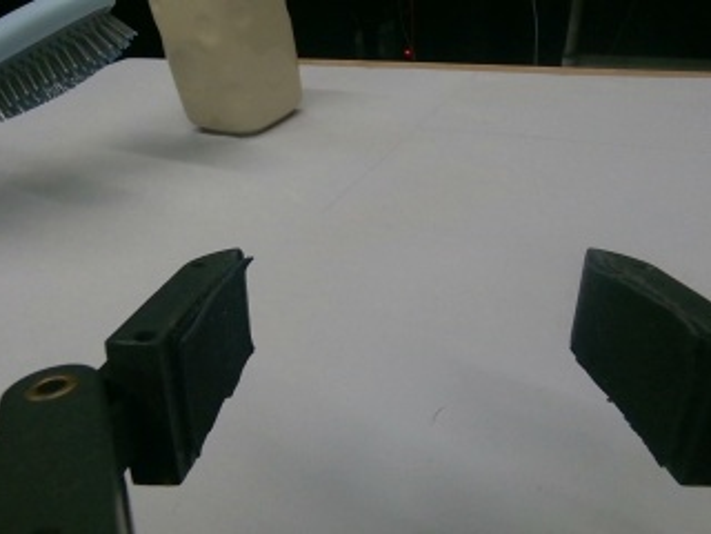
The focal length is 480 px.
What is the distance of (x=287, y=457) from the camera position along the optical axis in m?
0.149

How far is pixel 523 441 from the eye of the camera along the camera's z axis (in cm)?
14.3

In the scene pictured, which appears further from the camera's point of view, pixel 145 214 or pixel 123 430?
pixel 145 214

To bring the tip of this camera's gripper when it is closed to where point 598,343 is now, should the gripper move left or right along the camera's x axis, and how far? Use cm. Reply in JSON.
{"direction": "right", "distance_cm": 3.3}

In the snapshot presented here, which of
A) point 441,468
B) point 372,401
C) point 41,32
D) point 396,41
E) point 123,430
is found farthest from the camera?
point 396,41

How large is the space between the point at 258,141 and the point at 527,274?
245 millimetres

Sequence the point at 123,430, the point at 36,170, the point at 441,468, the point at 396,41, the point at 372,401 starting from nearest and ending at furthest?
1. the point at 123,430
2. the point at 441,468
3. the point at 372,401
4. the point at 36,170
5. the point at 396,41

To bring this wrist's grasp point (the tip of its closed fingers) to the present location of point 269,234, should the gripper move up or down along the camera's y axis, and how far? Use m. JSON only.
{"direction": "up", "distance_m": 0.024}

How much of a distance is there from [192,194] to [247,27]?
12.9cm

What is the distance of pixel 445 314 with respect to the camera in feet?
0.630

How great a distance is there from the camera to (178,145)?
0.385 m

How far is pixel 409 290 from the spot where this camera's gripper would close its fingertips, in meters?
0.096

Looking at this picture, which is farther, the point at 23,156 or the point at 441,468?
the point at 23,156

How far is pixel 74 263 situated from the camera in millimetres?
257

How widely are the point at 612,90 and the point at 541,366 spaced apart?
0.315m

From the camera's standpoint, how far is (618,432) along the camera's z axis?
0.465 feet

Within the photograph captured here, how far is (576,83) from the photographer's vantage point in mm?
405

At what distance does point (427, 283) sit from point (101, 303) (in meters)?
0.150

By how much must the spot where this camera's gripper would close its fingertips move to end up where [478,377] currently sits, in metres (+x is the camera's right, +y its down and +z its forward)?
(0.030, 0.031, 0.053)

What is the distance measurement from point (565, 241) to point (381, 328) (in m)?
0.101

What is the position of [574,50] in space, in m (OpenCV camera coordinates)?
(0.701, -0.692, 1.509)

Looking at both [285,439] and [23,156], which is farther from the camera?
[23,156]

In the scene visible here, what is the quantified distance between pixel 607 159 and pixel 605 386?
24.1 cm

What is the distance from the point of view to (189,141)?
15.41 inches

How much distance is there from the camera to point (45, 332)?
21.3 centimetres

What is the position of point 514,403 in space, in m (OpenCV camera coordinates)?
(0.052, 0.044, 0.154)

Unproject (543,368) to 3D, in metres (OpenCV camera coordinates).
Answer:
(0.065, 0.035, 0.164)
